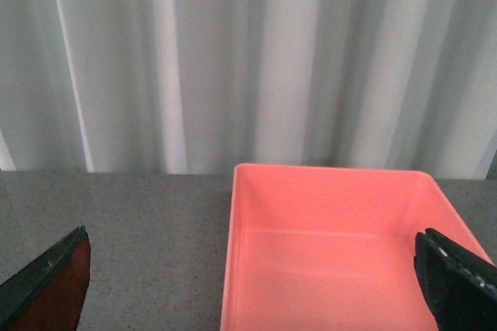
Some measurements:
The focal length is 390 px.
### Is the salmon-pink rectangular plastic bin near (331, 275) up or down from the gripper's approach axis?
For pointing at the salmon-pink rectangular plastic bin near (331, 275), the required vertical shift in the gripper's own frame is down.

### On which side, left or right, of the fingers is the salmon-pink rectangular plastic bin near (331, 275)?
For the salmon-pink rectangular plastic bin near (331, 275), it's right.

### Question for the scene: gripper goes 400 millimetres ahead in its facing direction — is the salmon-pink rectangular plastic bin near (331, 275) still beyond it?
No

